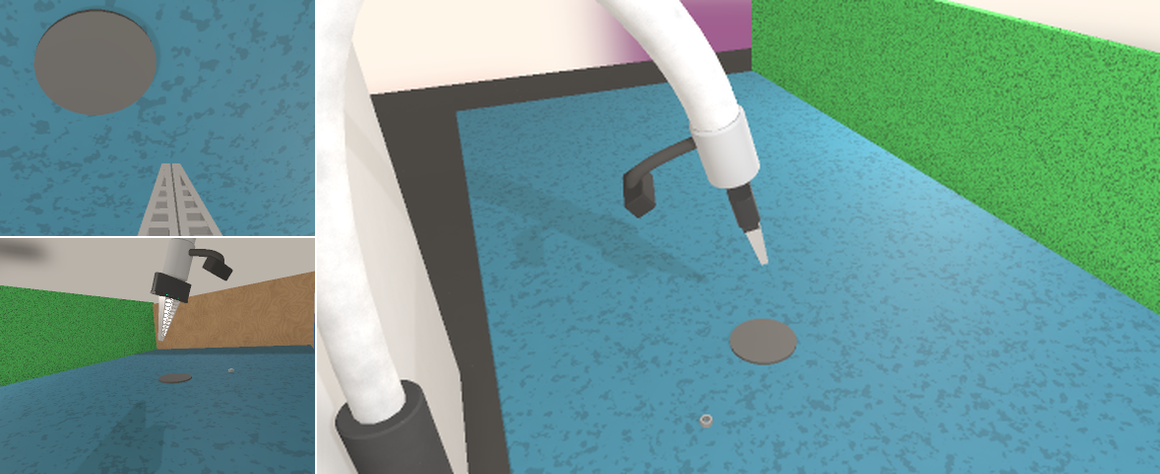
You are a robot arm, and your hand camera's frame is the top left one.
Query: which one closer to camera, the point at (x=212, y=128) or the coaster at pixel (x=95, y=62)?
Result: the coaster at pixel (x=95, y=62)
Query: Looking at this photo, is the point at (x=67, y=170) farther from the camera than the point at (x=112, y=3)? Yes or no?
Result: yes
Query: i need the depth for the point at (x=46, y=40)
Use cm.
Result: about 22.8 cm
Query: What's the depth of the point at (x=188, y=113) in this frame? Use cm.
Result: about 30.0 cm
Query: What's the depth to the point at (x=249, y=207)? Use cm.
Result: about 41.5 cm
